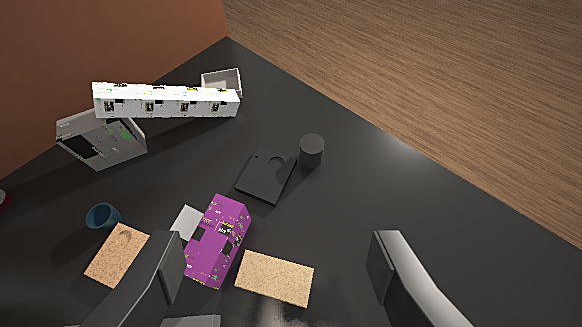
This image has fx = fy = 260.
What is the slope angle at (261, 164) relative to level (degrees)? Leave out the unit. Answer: 0
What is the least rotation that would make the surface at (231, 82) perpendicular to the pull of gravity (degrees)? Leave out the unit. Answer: 1
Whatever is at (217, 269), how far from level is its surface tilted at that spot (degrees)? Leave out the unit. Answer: 89
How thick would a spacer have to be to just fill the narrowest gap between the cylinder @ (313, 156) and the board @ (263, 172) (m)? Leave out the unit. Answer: 0.007
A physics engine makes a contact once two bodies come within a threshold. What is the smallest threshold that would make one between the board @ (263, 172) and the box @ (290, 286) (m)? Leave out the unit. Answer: 0.085
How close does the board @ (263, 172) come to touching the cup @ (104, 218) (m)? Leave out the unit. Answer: 0.207
